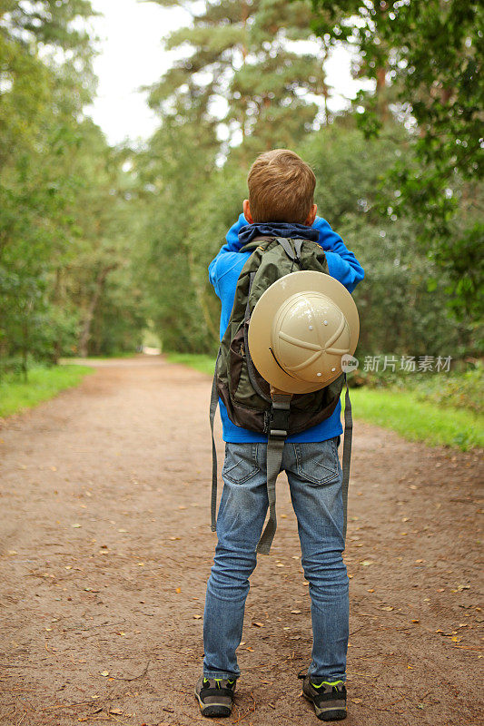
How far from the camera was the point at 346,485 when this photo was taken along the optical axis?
259 centimetres

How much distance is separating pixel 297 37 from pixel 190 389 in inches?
479

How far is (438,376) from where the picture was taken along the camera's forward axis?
50.1ft

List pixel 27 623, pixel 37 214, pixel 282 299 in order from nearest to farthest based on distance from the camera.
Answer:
pixel 282 299
pixel 27 623
pixel 37 214

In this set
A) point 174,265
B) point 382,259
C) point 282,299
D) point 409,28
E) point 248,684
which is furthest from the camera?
point 174,265

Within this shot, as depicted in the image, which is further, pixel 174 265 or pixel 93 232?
pixel 93 232

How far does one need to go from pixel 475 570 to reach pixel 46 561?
269 cm

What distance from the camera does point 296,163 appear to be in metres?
2.50

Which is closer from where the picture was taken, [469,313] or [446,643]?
[446,643]

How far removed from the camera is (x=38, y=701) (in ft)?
8.31

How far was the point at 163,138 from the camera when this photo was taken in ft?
92.0

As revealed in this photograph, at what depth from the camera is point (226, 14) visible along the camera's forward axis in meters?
25.0

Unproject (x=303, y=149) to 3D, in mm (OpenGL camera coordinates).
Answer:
(1827, 6328, -19484)

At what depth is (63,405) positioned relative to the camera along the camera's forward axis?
13.3m

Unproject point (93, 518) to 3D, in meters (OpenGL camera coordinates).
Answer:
(-1.18, -1.23, -5.21)

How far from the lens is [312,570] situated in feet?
8.20

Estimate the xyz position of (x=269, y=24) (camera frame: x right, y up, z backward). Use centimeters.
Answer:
(92, 1142, -2223)

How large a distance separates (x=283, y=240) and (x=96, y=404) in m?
11.8

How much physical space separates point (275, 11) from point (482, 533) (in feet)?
69.6

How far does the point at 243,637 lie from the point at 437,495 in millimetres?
3301

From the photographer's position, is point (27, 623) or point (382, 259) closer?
point (27, 623)

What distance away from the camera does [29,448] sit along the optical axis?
26.8 feet

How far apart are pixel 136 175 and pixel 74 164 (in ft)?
15.9
